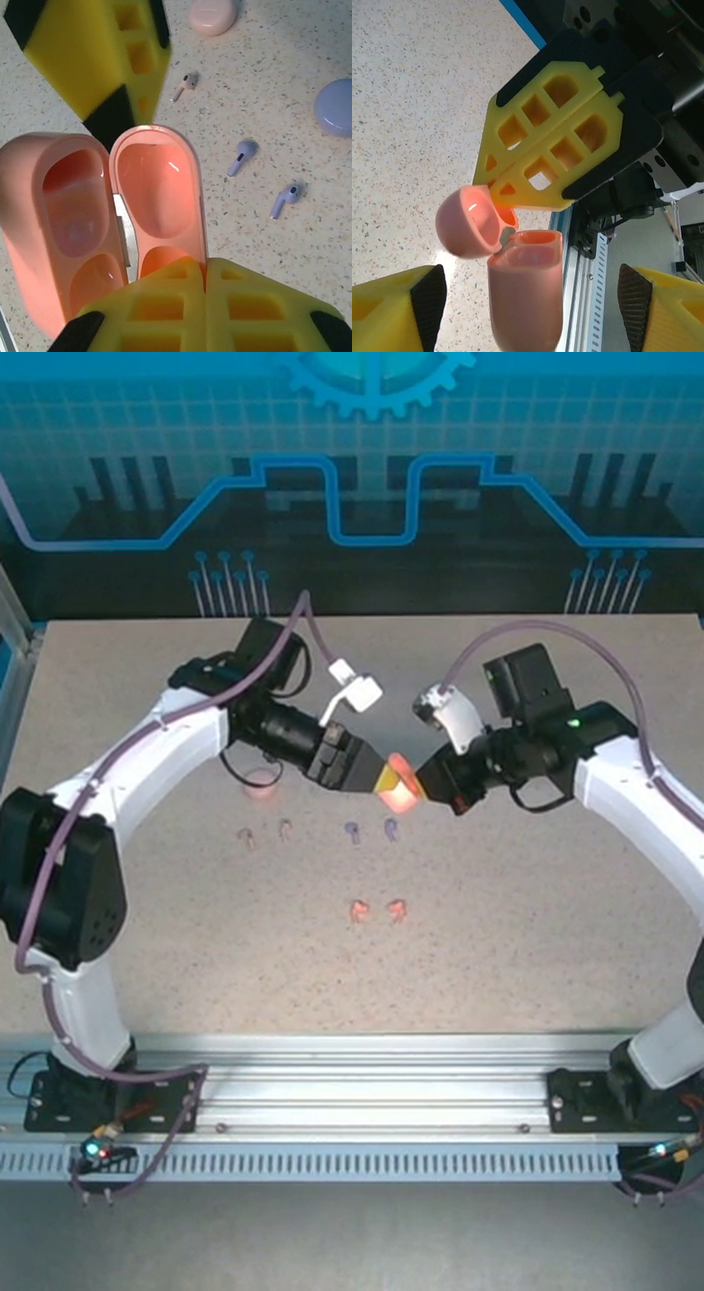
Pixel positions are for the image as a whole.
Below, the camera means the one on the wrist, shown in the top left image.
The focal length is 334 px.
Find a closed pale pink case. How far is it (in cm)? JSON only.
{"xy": [213, 12], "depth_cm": 32.9}
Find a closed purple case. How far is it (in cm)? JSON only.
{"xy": [347, 107], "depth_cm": 26.2}
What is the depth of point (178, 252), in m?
0.085
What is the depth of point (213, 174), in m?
0.302
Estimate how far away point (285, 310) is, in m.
0.064
